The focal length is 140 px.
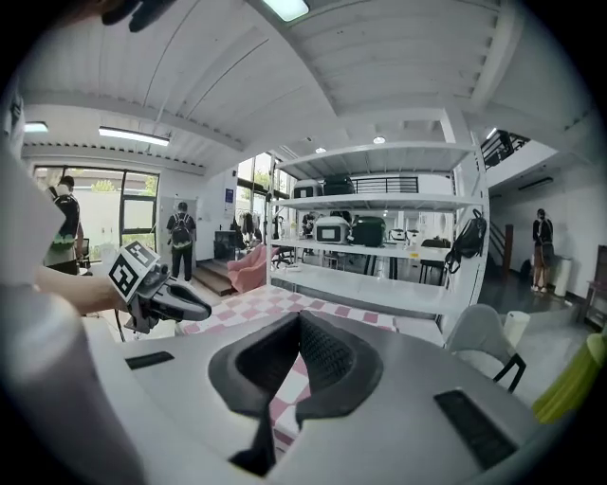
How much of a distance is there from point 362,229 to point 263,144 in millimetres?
2421

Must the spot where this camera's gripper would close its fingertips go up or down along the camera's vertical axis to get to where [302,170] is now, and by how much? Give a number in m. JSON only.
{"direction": "up", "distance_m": 0.878}

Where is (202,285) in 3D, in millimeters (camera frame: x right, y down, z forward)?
(-1970, 927, 2433)

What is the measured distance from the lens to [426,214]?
4.178 metres

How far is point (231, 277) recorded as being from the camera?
6.724 feet

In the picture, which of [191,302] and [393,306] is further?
[393,306]

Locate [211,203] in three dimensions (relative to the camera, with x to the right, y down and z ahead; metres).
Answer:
(-2.667, -1.064, 3.778)

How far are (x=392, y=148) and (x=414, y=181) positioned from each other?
6320mm

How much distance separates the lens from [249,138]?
7.813 feet

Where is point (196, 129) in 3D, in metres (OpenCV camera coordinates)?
(-1.739, -1.820, 1.694)

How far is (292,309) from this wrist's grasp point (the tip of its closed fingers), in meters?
0.636

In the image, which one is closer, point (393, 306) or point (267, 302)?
point (267, 302)

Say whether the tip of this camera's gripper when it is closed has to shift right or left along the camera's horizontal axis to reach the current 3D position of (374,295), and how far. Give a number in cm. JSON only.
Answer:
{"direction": "right", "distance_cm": 63.8}

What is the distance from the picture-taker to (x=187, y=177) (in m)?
3.068

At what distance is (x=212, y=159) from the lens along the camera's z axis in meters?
3.033

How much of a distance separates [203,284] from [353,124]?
3.737m

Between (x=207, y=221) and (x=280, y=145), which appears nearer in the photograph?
(x=280, y=145)

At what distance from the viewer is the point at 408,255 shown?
918 mm

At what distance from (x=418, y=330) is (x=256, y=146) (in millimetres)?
3743

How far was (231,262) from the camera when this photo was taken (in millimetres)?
2213

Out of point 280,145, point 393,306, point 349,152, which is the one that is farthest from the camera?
point 280,145

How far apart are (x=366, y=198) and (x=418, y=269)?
11.887 feet

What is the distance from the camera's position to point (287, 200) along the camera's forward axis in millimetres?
1415

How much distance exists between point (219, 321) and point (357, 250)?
3.396 feet

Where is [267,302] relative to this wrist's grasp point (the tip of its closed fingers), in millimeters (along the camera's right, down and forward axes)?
(-176, 291, 616)

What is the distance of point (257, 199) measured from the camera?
560.9cm

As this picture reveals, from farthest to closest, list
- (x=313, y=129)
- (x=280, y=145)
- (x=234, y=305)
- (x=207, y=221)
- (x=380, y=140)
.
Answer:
(x=380, y=140) → (x=207, y=221) → (x=280, y=145) → (x=313, y=129) → (x=234, y=305)
